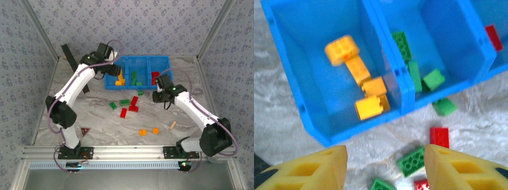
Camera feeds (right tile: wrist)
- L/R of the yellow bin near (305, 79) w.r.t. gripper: left
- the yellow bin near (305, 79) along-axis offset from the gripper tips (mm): 175
